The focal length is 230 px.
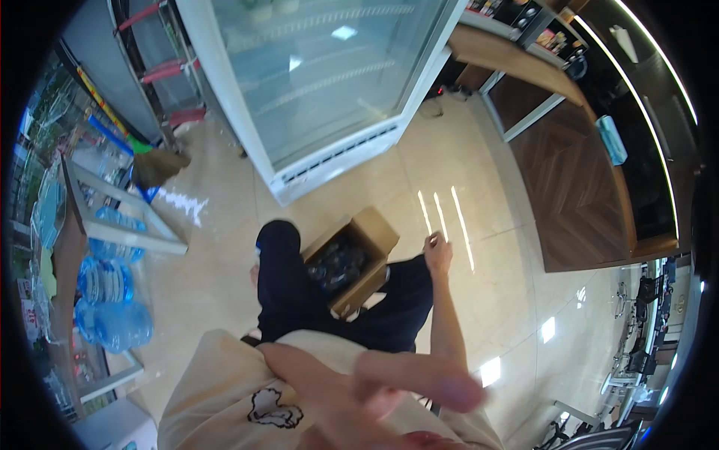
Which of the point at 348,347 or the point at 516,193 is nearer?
the point at 348,347

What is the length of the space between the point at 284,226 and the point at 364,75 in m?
0.62

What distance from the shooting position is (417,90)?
69.2cm

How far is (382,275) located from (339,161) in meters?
0.45

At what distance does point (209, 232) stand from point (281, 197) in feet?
1.41

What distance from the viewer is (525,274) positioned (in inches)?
46.59

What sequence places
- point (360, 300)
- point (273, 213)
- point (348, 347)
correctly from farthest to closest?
1. point (273, 213)
2. point (360, 300)
3. point (348, 347)

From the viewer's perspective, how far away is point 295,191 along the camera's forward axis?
2.796 feet

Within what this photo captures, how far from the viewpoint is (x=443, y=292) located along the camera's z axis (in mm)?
514

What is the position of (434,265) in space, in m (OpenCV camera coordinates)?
(0.203, 0.107, 0.578)

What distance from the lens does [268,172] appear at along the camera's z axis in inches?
25.56

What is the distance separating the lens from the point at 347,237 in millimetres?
978

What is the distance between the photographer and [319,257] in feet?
2.96

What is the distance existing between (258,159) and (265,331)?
1.497 ft

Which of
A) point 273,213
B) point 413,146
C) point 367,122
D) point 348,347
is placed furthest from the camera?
point 413,146

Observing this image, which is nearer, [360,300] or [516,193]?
[360,300]

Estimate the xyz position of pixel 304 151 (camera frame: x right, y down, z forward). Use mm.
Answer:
(-187, -255, 758)

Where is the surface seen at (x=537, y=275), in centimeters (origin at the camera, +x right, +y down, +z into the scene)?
(122.7, 34.7, 118.3)

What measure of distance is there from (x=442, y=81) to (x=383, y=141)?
89.3 centimetres

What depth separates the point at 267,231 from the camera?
0.68 meters

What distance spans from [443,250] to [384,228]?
0.713ft

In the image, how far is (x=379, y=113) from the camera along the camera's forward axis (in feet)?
2.60

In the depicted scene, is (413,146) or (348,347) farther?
(413,146)
